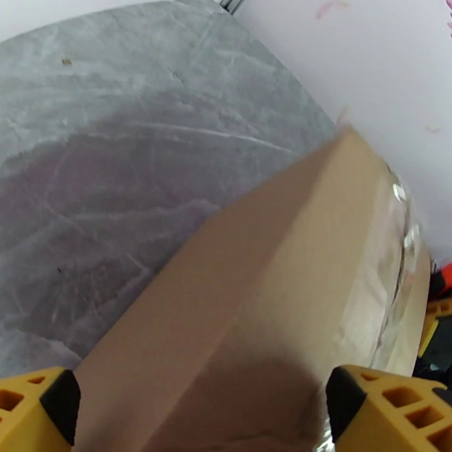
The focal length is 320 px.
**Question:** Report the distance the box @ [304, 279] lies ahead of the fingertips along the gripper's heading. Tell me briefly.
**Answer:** 0.034 m in the pointing direction.

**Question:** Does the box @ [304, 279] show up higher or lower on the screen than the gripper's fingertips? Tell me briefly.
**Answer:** In the camera image, the box @ [304, 279] appears higher than the gripper's fingertips.

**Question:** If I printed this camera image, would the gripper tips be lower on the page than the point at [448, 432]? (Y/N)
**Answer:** N.

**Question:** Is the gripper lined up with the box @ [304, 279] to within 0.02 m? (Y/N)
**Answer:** N

